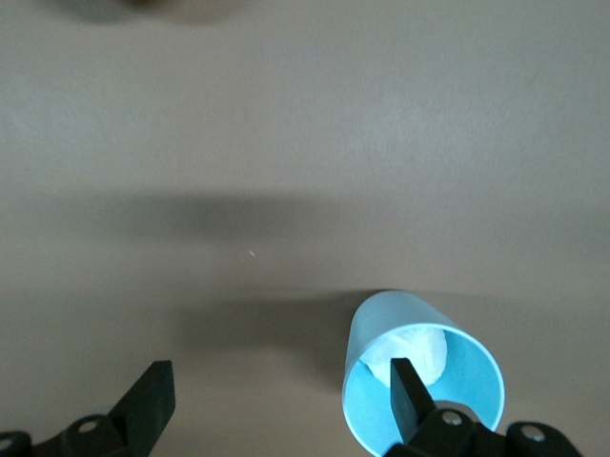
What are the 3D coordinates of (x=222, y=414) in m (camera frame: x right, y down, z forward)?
(-0.062, 0.135, 0.267)

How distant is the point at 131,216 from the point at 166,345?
9.3cm

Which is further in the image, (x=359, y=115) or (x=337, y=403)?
(x=337, y=403)

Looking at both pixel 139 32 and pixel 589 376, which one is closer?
pixel 139 32

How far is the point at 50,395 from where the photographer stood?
0.891 feet

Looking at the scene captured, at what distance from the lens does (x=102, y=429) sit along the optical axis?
0.335 ft

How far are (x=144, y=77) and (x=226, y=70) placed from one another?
52 mm

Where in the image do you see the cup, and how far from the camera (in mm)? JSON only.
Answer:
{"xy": [381, 333], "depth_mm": 174}

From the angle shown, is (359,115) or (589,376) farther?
(589,376)

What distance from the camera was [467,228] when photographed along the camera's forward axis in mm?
236

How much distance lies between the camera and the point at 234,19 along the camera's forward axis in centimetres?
22.1

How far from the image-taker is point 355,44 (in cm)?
22.0

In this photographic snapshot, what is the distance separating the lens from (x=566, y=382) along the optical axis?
0.25 metres

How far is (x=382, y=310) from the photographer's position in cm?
20.6

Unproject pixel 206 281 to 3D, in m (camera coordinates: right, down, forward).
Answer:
(-0.068, 0.035, 0.250)

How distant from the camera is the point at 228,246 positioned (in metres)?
0.24

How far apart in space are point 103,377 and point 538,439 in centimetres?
27.6

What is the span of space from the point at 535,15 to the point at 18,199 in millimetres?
346
